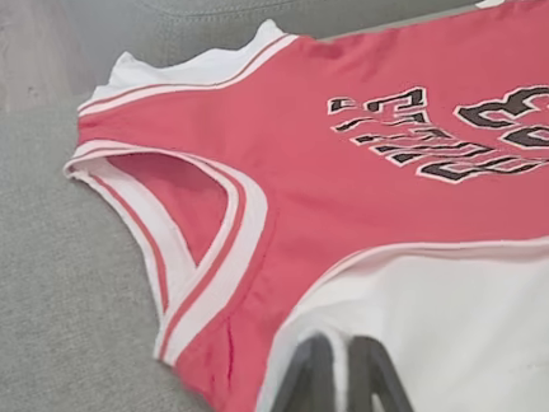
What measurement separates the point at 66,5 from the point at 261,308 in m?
0.95

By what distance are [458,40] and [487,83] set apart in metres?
0.07

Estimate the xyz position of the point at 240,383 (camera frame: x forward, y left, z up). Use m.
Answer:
(0.227, 0.013, -0.066)

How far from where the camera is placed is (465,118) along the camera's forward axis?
36.0cm

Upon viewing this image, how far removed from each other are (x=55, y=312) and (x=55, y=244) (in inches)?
1.80

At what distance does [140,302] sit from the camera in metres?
0.28

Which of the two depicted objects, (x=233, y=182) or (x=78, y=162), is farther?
(x=78, y=162)

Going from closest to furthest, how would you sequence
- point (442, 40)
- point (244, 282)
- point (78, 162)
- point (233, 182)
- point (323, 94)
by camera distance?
point (244, 282), point (233, 182), point (78, 162), point (323, 94), point (442, 40)

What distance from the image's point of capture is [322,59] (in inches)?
17.51

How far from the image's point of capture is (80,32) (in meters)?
0.95

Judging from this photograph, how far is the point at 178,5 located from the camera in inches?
26.21

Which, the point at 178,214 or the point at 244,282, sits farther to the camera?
the point at 178,214

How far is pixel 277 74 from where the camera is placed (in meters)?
0.42

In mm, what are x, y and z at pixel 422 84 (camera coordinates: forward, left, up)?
(404, -95, 77)

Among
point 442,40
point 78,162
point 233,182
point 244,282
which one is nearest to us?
point 244,282

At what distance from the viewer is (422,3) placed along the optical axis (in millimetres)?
709

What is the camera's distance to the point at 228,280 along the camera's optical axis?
10.37 inches

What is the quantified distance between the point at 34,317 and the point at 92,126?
0.15 m

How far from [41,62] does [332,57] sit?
106.0 cm

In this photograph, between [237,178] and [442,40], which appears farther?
[442,40]

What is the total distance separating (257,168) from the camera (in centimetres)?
33.2

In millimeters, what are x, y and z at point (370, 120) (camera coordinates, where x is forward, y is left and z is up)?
(367, -56, 49)

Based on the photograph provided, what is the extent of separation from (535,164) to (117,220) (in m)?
0.21
